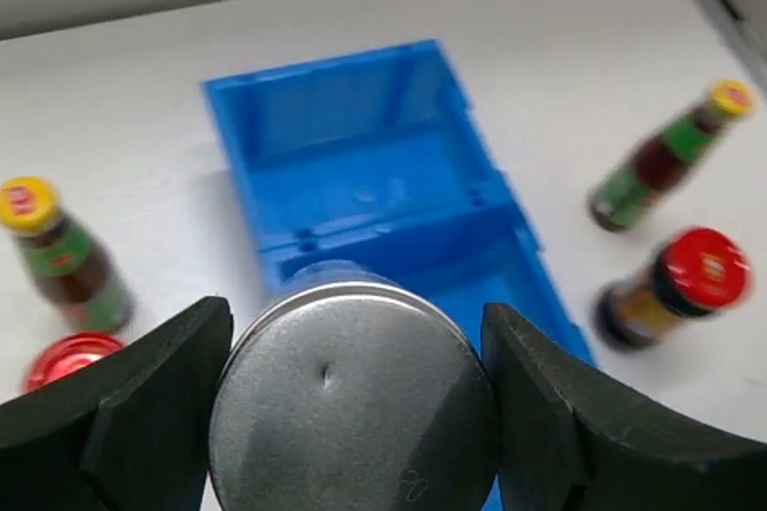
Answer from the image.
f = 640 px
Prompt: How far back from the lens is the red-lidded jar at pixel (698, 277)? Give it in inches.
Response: around 18.2in

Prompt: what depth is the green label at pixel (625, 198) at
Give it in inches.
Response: around 22.9in

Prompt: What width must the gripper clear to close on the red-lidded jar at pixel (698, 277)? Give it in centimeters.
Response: around 5.3cm

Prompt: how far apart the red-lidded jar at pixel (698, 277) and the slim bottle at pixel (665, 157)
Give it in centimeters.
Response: around 11.5cm

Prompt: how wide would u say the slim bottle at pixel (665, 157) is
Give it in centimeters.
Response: around 4.1cm

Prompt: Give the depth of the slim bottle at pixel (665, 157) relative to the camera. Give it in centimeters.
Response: around 52.4cm

